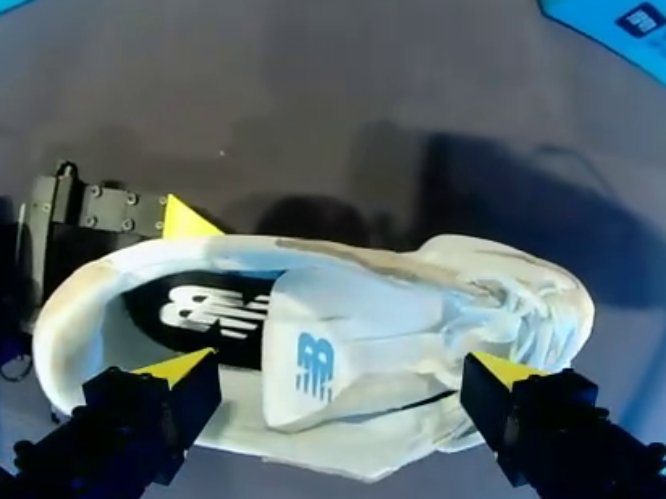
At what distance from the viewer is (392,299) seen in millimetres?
116

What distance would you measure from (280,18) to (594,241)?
31.3cm

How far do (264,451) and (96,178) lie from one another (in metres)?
0.187

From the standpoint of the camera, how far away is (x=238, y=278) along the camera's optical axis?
0.480ft

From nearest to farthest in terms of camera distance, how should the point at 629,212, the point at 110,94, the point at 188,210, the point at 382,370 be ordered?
the point at 382,370, the point at 188,210, the point at 110,94, the point at 629,212

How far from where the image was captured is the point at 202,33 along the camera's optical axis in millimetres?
186

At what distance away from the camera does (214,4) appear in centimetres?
18.7

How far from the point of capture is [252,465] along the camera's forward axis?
0.634ft

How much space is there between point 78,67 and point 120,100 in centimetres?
5.9

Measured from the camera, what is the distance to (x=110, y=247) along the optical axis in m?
0.140

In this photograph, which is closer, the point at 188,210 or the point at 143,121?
the point at 188,210

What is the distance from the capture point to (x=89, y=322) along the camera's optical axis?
0.295 feet

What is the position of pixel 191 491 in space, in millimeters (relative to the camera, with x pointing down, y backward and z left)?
(178, -186, 104)

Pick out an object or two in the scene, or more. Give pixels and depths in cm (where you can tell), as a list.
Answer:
- insole (199,312): 15.1 cm
- laces (514,306)
- tongue (309,362): 11.0 cm

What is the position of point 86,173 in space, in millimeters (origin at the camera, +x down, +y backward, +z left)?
(-47, -176, 162)

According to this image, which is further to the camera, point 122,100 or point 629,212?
point 629,212

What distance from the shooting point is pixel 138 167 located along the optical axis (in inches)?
7.17

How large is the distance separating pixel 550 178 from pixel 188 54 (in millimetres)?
285
